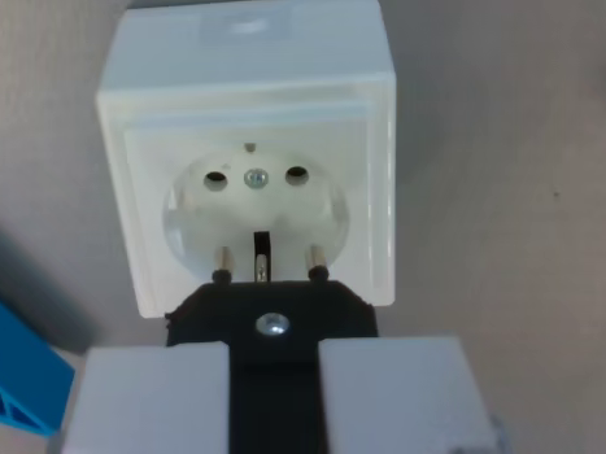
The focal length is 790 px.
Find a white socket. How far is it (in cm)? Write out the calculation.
Location: (247, 113)
Opposite edges: (111, 162), (393, 148)
Size in the image = sqrt((393 - 111)**2 + (162 - 148)**2) = 282 px
Actual size ~ 5.9 cm
Depth = focal length * actual size / size in the image = 790 * 5.9 / 282 = 16.5 cm
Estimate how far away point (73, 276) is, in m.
0.24
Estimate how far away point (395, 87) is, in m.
0.16
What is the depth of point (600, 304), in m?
0.24
